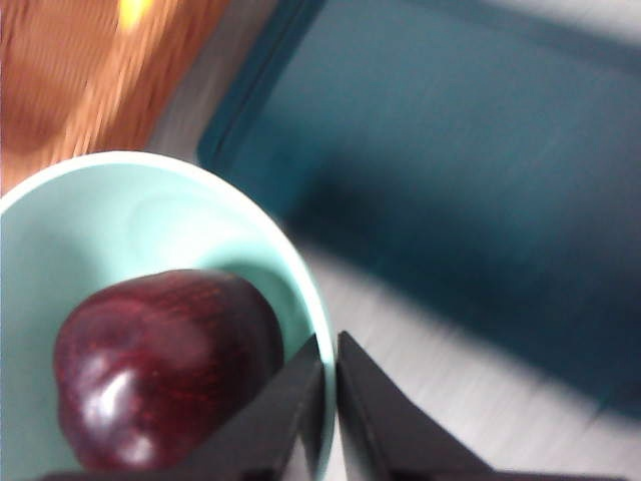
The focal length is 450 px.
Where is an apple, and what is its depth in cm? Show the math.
Position in the image: (163, 353)
Endpoints: (56, 379), (282, 359)
Apparent size = √((282 − 56)² + (379 − 359)²) = 227 px
Real size ≈ 6.0 cm
Distance from the camera = focal length × real size ÷ apparent size = 450 × 6.0 ÷ 227 = 11.9 cm
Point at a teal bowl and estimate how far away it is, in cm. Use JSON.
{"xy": [96, 220], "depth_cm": 14.7}
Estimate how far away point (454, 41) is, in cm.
23.7
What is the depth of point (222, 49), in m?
0.278
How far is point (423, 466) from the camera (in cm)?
6.6
